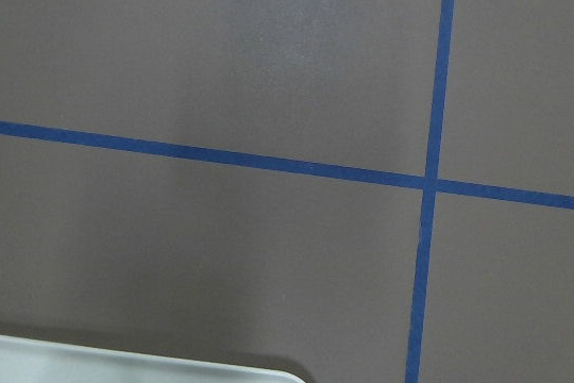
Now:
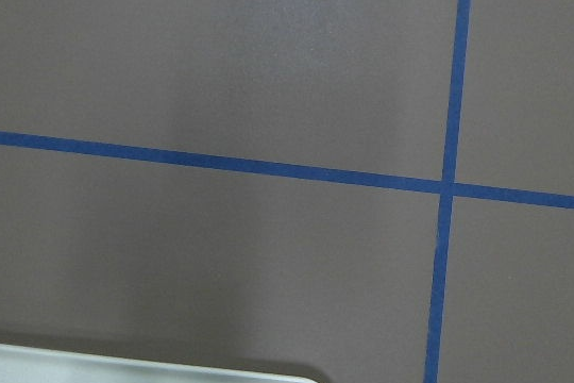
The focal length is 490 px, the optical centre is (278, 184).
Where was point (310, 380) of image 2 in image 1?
[289, 373]
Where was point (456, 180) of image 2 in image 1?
[439, 176]
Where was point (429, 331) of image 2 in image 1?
[411, 327]
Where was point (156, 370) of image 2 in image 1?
[135, 362]
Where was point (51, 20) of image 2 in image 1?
[41, 12]
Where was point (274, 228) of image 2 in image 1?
[257, 220]
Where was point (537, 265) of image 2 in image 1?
[519, 262]
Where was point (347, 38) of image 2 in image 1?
[332, 35]
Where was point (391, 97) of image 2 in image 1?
[376, 93]
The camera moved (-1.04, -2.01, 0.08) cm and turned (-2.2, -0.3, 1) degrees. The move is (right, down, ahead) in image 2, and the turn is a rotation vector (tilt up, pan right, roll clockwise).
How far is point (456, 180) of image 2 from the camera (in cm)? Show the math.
Match in image 1: (439, 176)
Lens distortion: small
With the camera's turn undone = (439, 176) rotated by (2.2, 0.3, -1) degrees = (442, 154)
Disparity in y = 154 - 180 = -26 px
Pixels from centre = 154 - 184 = -30 px
Depth = (focal length * move down - pixels from centre * move ahead) / disparity = (490 * (-2.01) - (-30) * 0.08) / (-26) = (-984.9 - (-2.4)) / (-26) = -982.5 / (-26) = 37.8 cm
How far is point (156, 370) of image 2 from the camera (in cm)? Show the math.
Match in image 1: (135, 362)
Lens distortion: small
With the camera's turn undone = (135, 362) rotated by (2.2, 0.3, -1) degrees = (143, 343)
Disparity in y = 343 - 370 = -27 px
Pixels from centre = 343 - 184 = 159 px
Depth = (focal length * move down - pixels from centre * move ahead) / disparity = (490 * (-2.01) - 159 * 0.08) / (-27) = (-984.9 - 12.72) / (-27) = -997.62 / (-27) = 36.9 cm
